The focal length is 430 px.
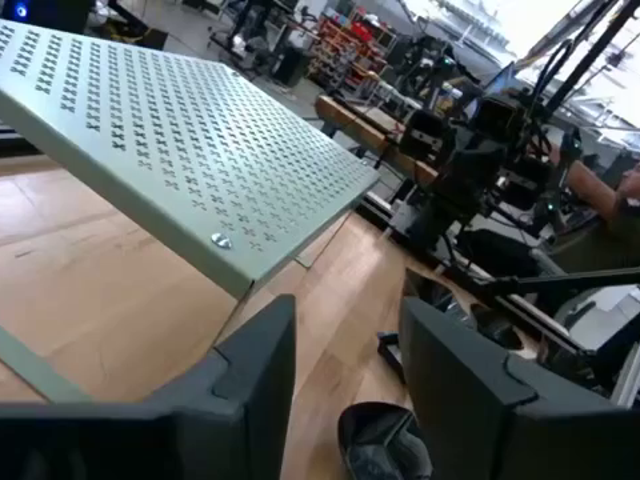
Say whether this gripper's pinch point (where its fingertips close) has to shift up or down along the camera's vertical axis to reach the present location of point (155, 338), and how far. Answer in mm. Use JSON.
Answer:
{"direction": "down", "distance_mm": 52}

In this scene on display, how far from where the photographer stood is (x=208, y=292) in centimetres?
38.9

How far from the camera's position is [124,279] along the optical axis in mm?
348

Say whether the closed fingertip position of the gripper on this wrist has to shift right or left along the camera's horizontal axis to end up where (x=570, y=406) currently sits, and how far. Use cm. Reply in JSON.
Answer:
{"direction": "right", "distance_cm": 2.4}

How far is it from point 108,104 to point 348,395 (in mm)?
291

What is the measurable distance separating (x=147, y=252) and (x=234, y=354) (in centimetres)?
34.8

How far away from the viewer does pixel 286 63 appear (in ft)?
13.488

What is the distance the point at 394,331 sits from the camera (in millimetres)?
521

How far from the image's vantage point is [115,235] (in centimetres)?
38.5

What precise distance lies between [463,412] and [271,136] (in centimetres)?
31.8

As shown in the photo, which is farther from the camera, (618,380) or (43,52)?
(618,380)

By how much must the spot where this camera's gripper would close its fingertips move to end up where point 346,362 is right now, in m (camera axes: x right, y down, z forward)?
(0.016, 0.098, 0.307)

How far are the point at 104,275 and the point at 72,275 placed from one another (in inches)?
0.93

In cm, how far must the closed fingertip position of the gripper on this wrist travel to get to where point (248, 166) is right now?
19.2

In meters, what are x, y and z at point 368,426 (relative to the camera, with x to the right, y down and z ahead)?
(0.038, 0.145, 0.335)

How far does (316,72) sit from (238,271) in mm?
4290

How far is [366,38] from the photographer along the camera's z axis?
3.978 meters

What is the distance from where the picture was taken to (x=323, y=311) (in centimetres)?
47.0

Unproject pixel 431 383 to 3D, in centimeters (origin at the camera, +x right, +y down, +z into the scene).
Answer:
(2.2, 2.8, 8.5)

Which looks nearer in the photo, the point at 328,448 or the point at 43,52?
the point at 43,52

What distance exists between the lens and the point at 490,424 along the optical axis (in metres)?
0.064

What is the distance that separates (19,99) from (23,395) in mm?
159

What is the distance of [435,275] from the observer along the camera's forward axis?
0.812m

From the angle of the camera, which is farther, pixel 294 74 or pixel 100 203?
pixel 294 74

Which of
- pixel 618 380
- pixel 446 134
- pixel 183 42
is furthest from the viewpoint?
pixel 183 42

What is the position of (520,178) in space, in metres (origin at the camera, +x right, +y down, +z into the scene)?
(0.250, -0.077, 0.539)

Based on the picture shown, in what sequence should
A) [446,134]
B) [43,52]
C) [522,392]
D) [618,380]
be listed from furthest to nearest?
[618,380]
[446,134]
[43,52]
[522,392]
